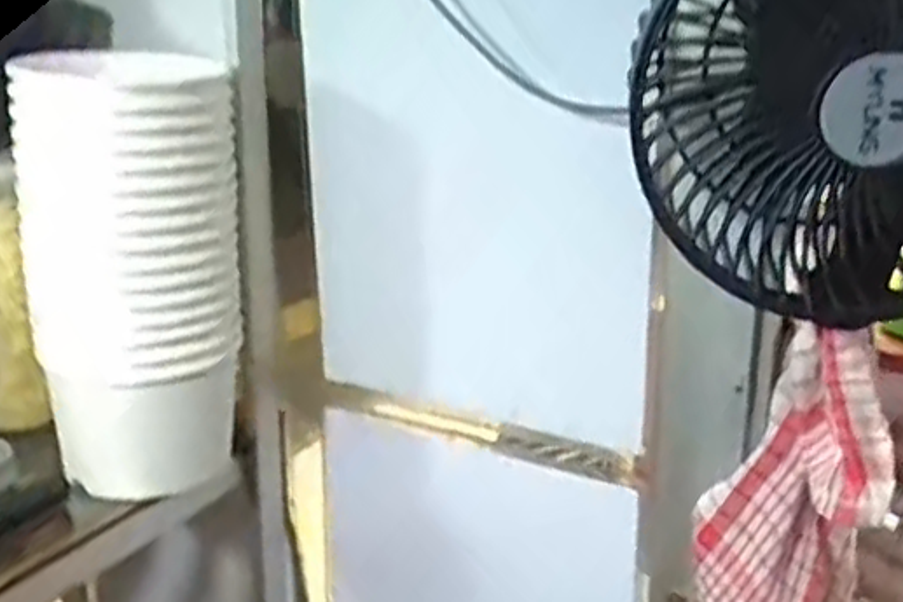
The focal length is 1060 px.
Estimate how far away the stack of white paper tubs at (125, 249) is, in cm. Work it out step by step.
Edge pixels: (116, 50), (150, 498)
True size ≈ 24.2 cm
Size in the image = √((150 - 116)² + (498 - 50)²) = 449 px
Distance = focal length × true size / size in the image = 1060 × 24.2 / 449 = 57.1 cm
